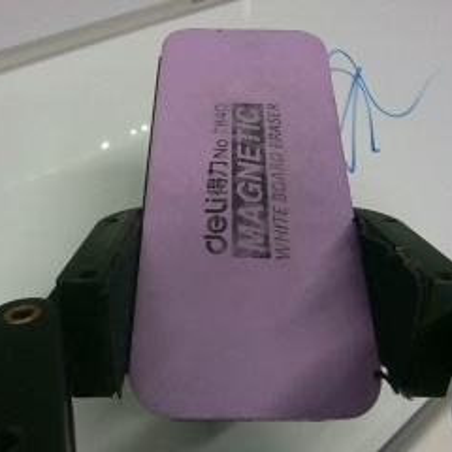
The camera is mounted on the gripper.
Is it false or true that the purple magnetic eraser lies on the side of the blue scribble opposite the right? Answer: True
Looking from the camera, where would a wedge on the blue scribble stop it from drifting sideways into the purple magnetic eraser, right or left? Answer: Left
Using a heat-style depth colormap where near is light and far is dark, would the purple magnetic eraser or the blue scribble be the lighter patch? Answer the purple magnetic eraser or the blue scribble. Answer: The purple magnetic eraser
